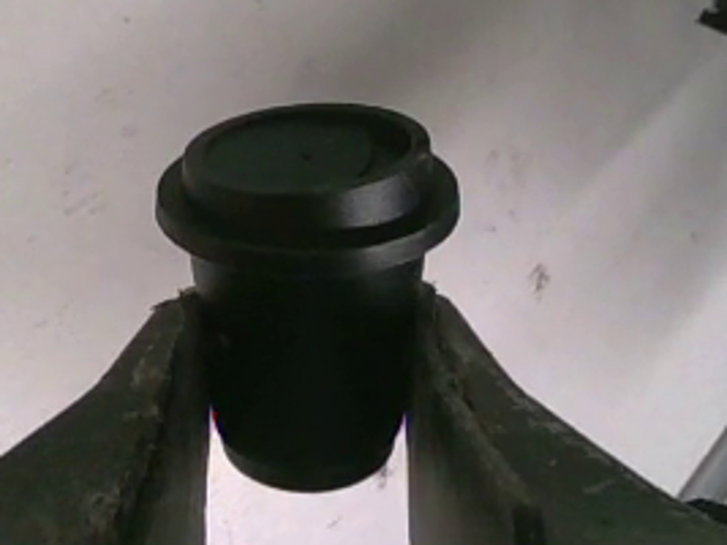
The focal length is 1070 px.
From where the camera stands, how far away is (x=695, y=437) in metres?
0.412

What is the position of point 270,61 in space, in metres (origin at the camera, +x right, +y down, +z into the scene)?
(-0.025, -0.057, 0.282)

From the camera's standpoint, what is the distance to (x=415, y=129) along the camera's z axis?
5.17 inches

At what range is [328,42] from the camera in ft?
0.962

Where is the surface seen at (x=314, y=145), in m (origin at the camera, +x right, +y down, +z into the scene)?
(-0.006, -0.015, 0.128)

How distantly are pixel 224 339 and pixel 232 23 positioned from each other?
0.162m

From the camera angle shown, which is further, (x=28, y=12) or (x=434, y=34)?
(x=434, y=34)

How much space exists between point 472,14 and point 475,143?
3.9 centimetres

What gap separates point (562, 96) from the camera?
13.94 inches

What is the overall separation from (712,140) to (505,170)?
0.107 m

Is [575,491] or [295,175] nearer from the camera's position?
[575,491]

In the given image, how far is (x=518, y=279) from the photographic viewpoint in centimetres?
34.6

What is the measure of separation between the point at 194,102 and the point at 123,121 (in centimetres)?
2.1

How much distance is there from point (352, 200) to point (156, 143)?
0.154m

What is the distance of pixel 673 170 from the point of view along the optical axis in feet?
1.286

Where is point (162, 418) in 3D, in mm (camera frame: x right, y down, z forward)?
(-19, 14, 101)

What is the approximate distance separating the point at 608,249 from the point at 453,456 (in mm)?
282

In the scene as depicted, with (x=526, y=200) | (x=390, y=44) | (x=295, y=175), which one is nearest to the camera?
(x=295, y=175)

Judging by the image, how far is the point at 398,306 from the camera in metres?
0.130

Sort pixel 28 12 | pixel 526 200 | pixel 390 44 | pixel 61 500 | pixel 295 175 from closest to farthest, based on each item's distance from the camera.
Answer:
pixel 61 500 < pixel 295 175 < pixel 28 12 < pixel 390 44 < pixel 526 200

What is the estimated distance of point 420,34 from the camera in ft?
1.032

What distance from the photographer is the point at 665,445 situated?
0.400 meters

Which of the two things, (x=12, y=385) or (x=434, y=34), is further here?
(x=434, y=34)
